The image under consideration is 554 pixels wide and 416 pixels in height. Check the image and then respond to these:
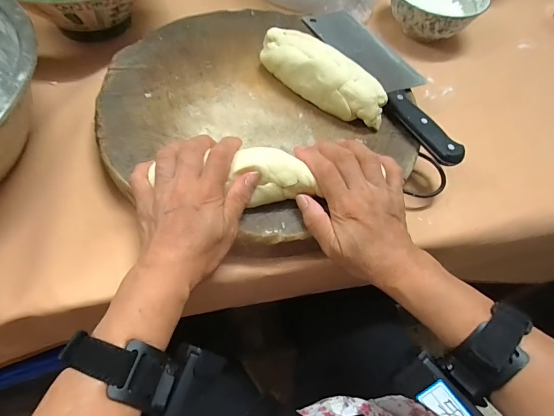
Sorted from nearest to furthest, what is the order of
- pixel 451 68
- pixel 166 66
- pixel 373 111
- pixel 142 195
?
pixel 142 195
pixel 373 111
pixel 166 66
pixel 451 68

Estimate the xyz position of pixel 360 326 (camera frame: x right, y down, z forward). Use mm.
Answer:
(106, 151, 451)

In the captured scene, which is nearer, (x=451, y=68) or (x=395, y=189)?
(x=395, y=189)

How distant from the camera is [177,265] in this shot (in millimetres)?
264

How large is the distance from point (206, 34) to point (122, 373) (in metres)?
0.41

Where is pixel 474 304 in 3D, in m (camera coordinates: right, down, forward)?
(0.155, 0.075, 0.278)

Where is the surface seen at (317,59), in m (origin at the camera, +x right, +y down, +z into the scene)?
(0.042, -0.155, 0.369)

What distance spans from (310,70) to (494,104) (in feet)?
1.08

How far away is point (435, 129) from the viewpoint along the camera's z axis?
1.228 ft

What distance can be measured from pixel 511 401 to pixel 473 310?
6.4cm

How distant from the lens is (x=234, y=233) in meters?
0.29

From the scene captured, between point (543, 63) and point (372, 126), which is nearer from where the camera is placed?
point (372, 126)

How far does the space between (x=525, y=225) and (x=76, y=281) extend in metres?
0.47

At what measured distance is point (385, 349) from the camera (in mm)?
433

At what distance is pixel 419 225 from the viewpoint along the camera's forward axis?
0.38 meters

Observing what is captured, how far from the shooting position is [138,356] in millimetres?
230

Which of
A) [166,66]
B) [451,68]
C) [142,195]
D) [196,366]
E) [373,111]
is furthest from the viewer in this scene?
[451,68]

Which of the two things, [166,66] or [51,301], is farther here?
[166,66]

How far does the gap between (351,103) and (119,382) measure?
12.54 inches

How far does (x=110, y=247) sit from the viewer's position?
0.34 metres

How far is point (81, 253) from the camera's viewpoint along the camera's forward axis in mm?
332

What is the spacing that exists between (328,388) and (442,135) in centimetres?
33.1

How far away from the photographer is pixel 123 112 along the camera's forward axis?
1.238ft
